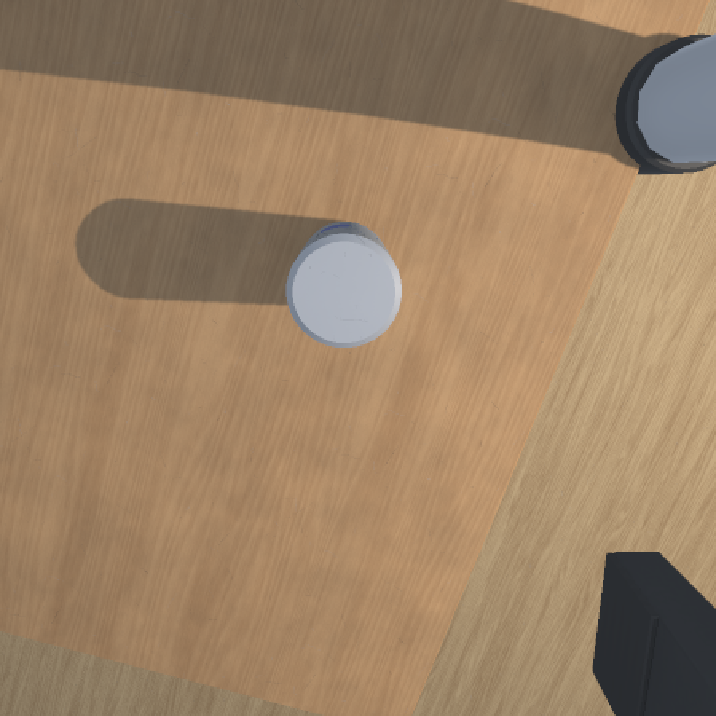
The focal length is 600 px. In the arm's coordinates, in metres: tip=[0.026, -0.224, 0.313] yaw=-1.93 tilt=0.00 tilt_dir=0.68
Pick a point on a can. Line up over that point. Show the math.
Can: at (343, 286)
Where the gripper would land: (327, 309)
Gap right in the picture ≈ 0.009 m
Gap up in the picture ≈ 0.014 m
Picture right, in the arm's axes = (cos(yaw), sin(yaw)) = (cos(-1.93), sin(-1.93)) = (-0.352, -0.936)
Picture up, in the arm's axes = (-sin(yaw), cos(yaw)) = (0.936, -0.352)
Move = gap right · picture right + gap up · picture up = 0.009 · (-0.352, -0.936) + 0.014 · (0.936, -0.352) = (0.010, -0.013) m
New position = tip + move = (0.026, -0.224) + (0.010, -0.013) = (0.036, -0.237) m
Distance to move = √(0.010² + (-0.013)²) = 0.016 m
Lined up to begin with (within 0.02 m)? 0.016 < 0.02, so yes
